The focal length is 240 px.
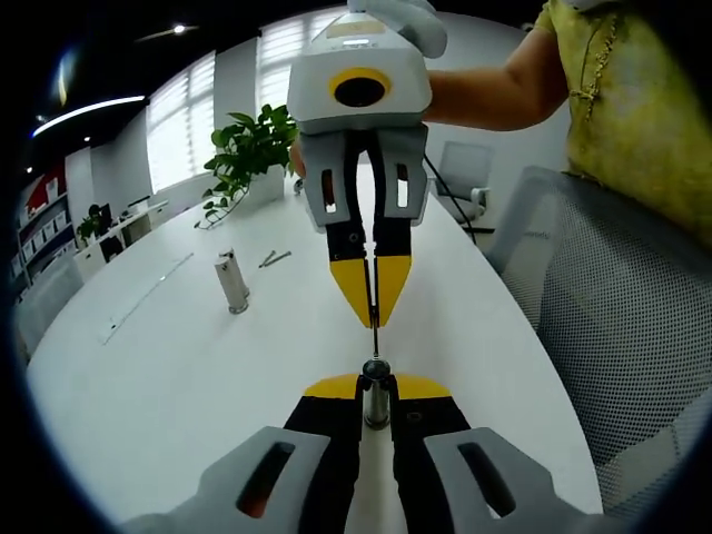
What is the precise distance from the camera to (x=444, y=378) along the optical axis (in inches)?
6.37

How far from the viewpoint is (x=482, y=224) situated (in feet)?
7.508

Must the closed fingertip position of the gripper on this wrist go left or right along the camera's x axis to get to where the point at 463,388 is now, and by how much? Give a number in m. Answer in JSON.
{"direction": "right", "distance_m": 0.064}

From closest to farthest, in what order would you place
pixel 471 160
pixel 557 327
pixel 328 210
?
pixel 328 210, pixel 557 327, pixel 471 160

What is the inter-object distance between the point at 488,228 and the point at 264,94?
288.3cm

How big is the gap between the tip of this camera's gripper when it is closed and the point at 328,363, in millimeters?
79

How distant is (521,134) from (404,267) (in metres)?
2.581

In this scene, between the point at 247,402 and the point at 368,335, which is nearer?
the point at 247,402

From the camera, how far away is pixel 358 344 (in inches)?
7.86

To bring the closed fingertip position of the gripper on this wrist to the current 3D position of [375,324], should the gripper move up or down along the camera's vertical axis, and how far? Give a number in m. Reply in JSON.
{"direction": "up", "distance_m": 0.025}

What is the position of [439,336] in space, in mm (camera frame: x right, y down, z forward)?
(60, 59, 201)

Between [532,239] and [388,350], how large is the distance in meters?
0.240

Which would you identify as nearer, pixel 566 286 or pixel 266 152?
pixel 566 286

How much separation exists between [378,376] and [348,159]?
0.125 metres

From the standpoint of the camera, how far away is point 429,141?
196.7 centimetres

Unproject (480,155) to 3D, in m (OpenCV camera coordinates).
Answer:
(0.819, -0.891, 1.517)

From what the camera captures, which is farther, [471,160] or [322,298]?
[471,160]

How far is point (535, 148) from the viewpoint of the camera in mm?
1771

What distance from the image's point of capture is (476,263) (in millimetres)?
313

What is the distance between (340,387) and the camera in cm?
9.1

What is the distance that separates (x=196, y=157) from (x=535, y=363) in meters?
3.576

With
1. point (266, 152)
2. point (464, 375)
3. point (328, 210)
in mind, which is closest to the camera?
point (328, 210)

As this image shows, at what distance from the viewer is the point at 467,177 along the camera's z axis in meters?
1.592

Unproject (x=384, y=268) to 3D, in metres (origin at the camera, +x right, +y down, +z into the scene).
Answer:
(0.006, -0.001, 0.136)

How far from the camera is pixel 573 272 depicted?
0.187 metres

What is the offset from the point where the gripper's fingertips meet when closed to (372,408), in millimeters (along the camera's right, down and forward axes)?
(-4, 23, 7)

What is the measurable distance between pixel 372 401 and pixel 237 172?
741 millimetres
